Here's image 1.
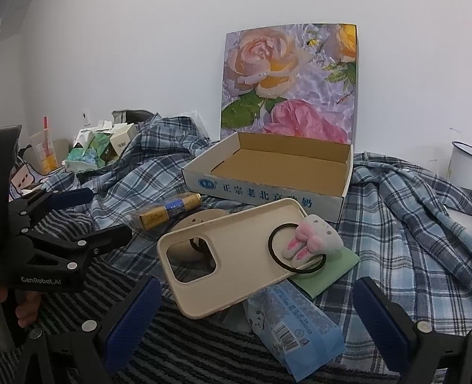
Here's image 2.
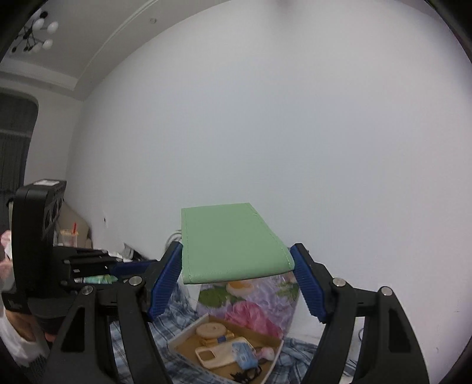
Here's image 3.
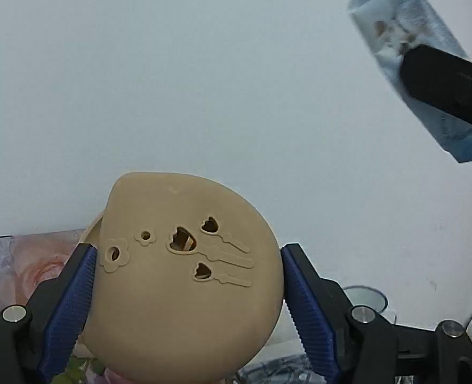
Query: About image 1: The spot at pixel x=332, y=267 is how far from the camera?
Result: roughly 17.3 cm
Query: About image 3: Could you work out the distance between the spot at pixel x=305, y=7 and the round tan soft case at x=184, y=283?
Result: roughly 53.6 cm
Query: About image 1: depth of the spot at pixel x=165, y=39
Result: roughly 54.8 cm
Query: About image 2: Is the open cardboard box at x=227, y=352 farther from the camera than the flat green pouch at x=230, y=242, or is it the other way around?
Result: the open cardboard box
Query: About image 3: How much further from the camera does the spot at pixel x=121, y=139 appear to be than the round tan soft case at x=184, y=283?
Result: roughly 29.0 cm
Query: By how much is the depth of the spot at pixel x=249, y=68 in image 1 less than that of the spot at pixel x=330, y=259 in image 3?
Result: 16.2 cm
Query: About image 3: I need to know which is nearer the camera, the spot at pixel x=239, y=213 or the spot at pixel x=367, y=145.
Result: the spot at pixel x=239, y=213
